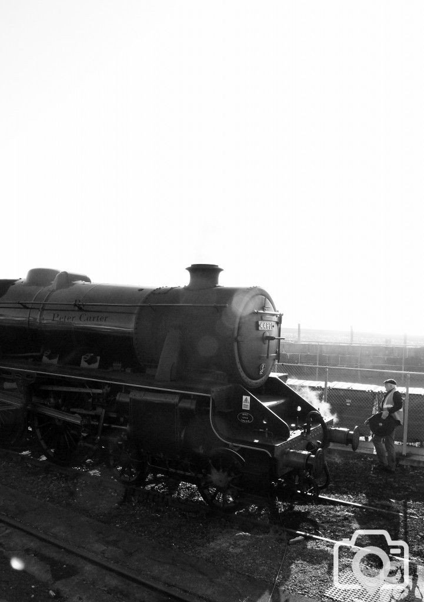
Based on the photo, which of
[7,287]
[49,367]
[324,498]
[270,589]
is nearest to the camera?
[270,589]

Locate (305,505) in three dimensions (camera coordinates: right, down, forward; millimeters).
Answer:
(1420, 3103, 6922)

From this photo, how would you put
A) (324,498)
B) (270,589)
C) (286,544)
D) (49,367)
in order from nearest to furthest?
1. (270,589)
2. (286,544)
3. (324,498)
4. (49,367)

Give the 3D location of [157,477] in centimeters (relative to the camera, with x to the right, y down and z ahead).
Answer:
(-93, 301, 778)

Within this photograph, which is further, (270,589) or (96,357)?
(96,357)

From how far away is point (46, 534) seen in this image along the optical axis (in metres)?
5.74

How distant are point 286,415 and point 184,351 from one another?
2179 mm

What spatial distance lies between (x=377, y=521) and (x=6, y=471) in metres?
6.23

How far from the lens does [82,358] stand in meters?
8.46

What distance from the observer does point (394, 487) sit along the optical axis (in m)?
7.93

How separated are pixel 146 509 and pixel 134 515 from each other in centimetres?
24

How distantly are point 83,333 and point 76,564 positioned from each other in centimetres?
400

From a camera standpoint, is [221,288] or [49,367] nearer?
[221,288]

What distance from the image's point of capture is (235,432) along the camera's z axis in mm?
6504

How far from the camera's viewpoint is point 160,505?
6.74 metres

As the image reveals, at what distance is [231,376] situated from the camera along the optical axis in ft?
22.5

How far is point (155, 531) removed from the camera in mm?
5973

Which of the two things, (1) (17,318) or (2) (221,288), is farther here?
(1) (17,318)

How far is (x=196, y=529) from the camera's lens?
6.04 metres

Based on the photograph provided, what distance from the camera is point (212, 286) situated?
24.5 feet

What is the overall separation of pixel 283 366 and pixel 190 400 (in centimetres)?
1144

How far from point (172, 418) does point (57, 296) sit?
392 cm

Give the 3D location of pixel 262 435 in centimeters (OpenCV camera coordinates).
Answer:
(72, 192, 649)
